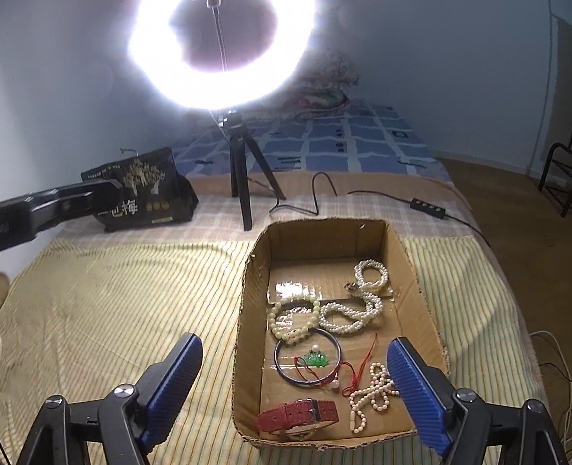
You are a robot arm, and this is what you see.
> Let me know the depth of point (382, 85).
Approx. 1378 millimetres
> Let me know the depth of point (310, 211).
Approx. 486 millimetres
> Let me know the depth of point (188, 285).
Approx. 369 millimetres
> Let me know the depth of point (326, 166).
Approx. 684 millimetres
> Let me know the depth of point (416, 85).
Approx. 1330 millimetres
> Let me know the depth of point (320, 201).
Approx. 516 millimetres
